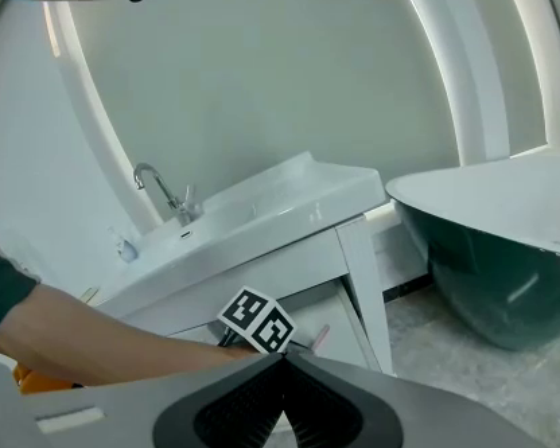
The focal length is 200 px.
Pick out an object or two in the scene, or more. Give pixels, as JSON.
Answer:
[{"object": "faucet", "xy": [162, 193]}]

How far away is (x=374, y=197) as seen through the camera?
0.286 meters

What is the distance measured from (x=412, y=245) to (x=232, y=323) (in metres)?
0.887

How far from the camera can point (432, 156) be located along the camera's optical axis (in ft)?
2.838

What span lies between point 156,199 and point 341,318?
957 millimetres

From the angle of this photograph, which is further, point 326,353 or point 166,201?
point 166,201

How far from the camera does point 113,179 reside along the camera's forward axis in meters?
0.754

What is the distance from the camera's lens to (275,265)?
316mm

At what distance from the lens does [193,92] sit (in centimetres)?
77.4

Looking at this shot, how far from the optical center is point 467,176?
2.145 ft

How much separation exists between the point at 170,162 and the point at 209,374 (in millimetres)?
983

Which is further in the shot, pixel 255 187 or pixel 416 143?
pixel 416 143

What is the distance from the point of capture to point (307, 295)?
1.492 ft

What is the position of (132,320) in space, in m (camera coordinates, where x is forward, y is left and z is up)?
(0.346, 0.314, -0.192)

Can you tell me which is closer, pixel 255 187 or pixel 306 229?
pixel 306 229

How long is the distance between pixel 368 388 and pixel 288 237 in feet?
0.797

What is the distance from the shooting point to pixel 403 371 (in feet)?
1.976

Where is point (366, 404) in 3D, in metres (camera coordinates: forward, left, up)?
(0.049, -0.029, -0.059)
